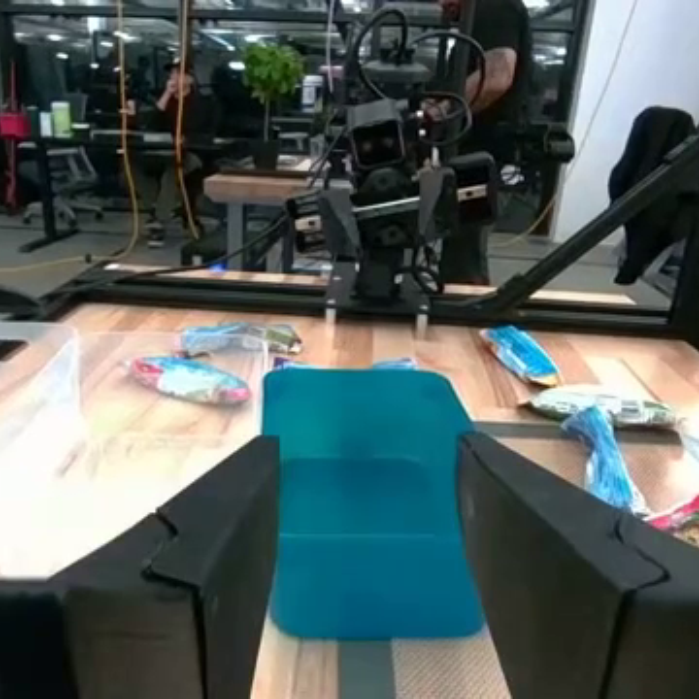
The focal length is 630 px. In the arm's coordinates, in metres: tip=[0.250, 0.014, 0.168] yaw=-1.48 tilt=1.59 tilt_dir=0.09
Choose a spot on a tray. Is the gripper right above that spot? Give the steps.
Tray: pixel (369, 486)
Going straight down, the gripper lands: below the picture
Error right in the picture ~ 0.034 m
Error up in the picture ~ 0.282 m
Picture right, in the arm's axes = (cos(yaw), sin(yaw)) = (cos(-1.48), sin(-1.48)) = (0.091, -0.996)
Picture up, in the arm's axes = (-sin(yaw), cos(yaw)) = (0.996, 0.091)
Move = error right * picture right + error up * picture up = 0.034 * (0.091, -0.996) + 0.282 * (0.996, 0.091) = (0.284, -0.008) m
New position = tip + move = (0.250, 0.014) + (0.284, -0.008) = (0.534, 0.006) m
Distance to move = sqrt(0.284**2 + (-0.008)**2) = 0.284 m
Lined up (within 0.02 m)? 0.284 >= 0.02, so no
